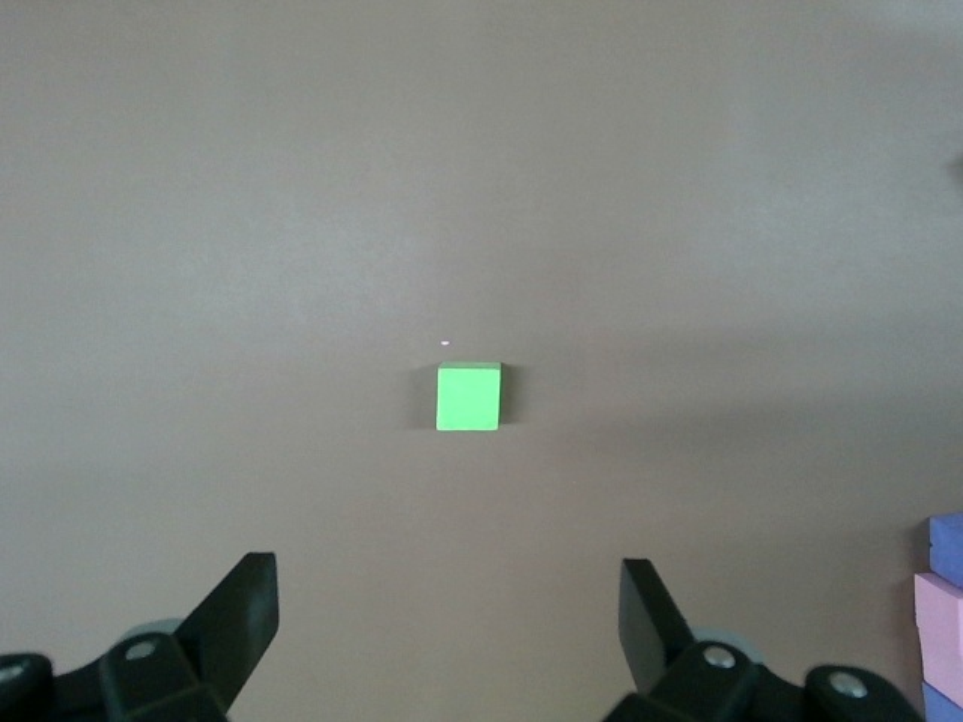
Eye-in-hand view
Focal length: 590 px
Any idea how wide the green cube at (470,387) is?

58 millimetres.

Straight-line distance, the purple block at (941,540) to the green cube at (470,387)?

523 millimetres.

Please tell me the depth of the purple block at (941,540) as seen from the camera.

609 millimetres.

